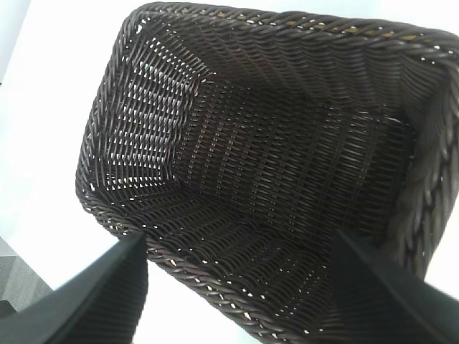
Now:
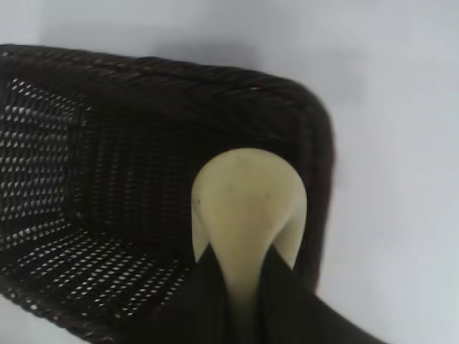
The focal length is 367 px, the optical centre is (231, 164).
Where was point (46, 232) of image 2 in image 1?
[145, 184]
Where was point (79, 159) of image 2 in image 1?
[186, 126]
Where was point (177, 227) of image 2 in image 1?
[268, 203]
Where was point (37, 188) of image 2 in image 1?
[146, 144]
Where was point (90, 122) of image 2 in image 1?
[202, 93]
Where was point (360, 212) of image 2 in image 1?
out of view
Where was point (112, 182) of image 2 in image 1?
[213, 151]
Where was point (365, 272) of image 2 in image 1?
out of view
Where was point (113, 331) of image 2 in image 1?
[203, 273]
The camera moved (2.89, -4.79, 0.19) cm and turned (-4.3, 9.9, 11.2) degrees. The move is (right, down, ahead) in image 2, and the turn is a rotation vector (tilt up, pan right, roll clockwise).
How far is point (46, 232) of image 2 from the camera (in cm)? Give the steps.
Match in image 1: (145, 184)
Lens distortion: small
Corrected for the turn = (145, 184) rotated by (4.3, -9.9, -11.2) degrees = (79, 181)
Disparity in y = 181 − 232 = -51 px
Pixels from centre = 181 − 164 = 17 px
Depth = (focal length × move down − pixels from centre × move ahead) ÷ disparity = (367 × (-4.79) − 17 × 0.19) ÷ (-51) = (-1757.93 − 3.23) ÷ (-51) = -1761.16 ÷ (-51) = 34.5 cm
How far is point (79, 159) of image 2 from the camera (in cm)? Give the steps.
Match in image 1: (186, 126)
Lens distortion: small
Corrected for the turn = (186, 126) rotated by (4.3, -9.9, -11.2) degrees = (109, 112)
Disparity in y = 112 − 159 = -47 px
Pixels from centre = 112 − 164 = -52 px
Depth = (focal length × move down − pixels from centre × move ahead) ÷ disparity = (367 × (-4.79) − (-52) × 0.19) ÷ (-47) = (-1757.93 − (-9.88)) ÷ (-47) = -1748.05 ÷ (-47) = 37.2 cm
